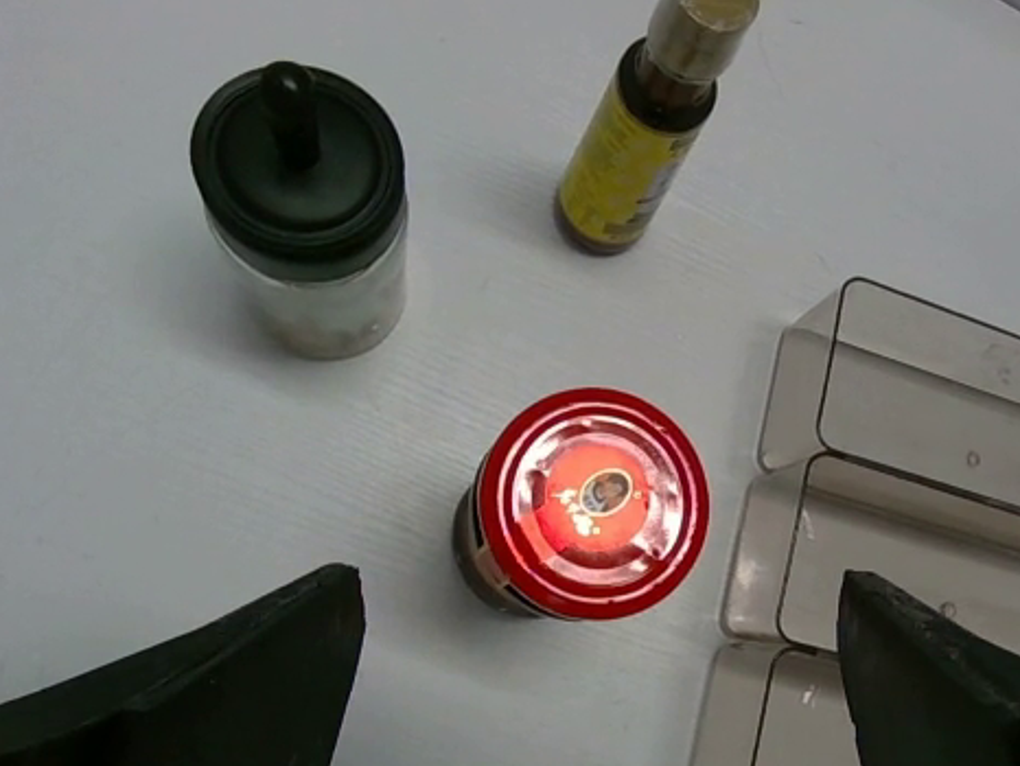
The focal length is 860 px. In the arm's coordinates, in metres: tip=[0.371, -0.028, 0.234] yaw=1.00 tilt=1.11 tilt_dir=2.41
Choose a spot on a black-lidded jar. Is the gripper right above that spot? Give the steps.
Black-lidded jar: pixel (296, 152)
Where the gripper would land: (458, 630)
Offset right in the picture ≈ -0.065 m
Offset up in the picture ≈ 0.131 m
Picture right, in the arm's axes = (cos(yaw), sin(yaw)) = (cos(1.00), sin(1.00)) = (0.540, 0.841)
Picture up, in the arm's axes = (-sin(yaw), cos(yaw)) = (-0.841, 0.540)
Move = offset right × picture right + offset up × picture up = -0.065 × (0.540, 0.841) + 0.131 × (-0.841, 0.540) = (-0.145, 0.016) m
New position = tip + move = (0.371, -0.028) + (-0.145, 0.016) = (0.226, -0.012) m
Distance to move = √((-0.145)² + 0.016²) = 0.146 m
Lined up (within 0.02 m)? 0.146 ≥ 0.02, so no
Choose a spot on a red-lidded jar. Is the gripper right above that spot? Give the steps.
Red-lidded jar: pixel (583, 513)
Where the gripper would land: (458, 630)
Offset right in the picture ≈ 0.018 m
Offset up in the picture ≈ 0.027 m
Picture right, in the arm's axes = (cos(yaw), sin(yaw)) = (cos(1.00), sin(1.00)) = (0.540, 0.841)
Picture up, in the arm's axes = (-sin(yaw), cos(yaw)) = (-0.841, 0.540)
Move = offset right × picture right + offset up × picture up = 0.018 × (0.540, 0.841) + 0.027 × (-0.841, 0.540) = (-0.013, 0.030) m
New position = tip + move = (0.371, -0.028) + (-0.013, 0.030) = (0.358, 0.002) m
Distance to move = √((-0.013)² + 0.030²) = 0.033 m
Lined up (within 0.02 m)? 0.033 ≥ 0.02, so no
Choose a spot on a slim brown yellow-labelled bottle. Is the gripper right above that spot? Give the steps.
Slim brown yellow-labelled bottle: pixel (659, 99)
Where the gripper would land: (458, 630)
Offset right in the picture ≈ 0.046 m
Offset up in the picture ≈ 0.172 m
Picture right, in the arm's axes = (cos(yaw), sin(yaw)) = (cos(1.00), sin(1.00)) = (0.540, 0.841)
Picture up, in the arm's axes = (-sin(yaw), cos(yaw)) = (-0.841, 0.540)
Move = offset right × picture right + offset up × picture up = 0.046 × (0.540, 0.841) + 0.172 × (-0.841, 0.540) = (-0.120, 0.132) m
New position = tip + move = (0.371, -0.028) + (-0.120, 0.132) = (0.251, 0.104) m
Distance to move = √((-0.120)² + 0.132²) = 0.178 m
Lined up (within 0.02 m)? 0.178 ≥ 0.02, so no
